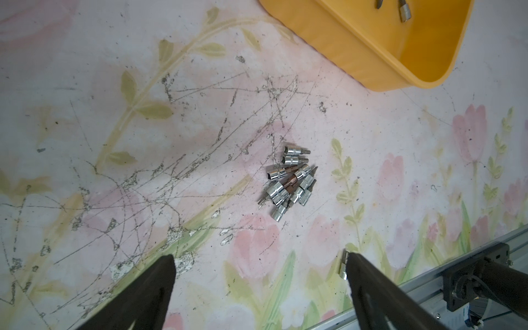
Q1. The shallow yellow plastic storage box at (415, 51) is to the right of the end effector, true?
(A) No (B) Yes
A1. (B) Yes

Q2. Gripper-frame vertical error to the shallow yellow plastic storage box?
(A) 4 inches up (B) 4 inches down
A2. (A) 4 inches up

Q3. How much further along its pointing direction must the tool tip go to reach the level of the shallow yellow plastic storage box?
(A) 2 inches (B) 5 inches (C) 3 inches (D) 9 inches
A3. (D) 9 inches

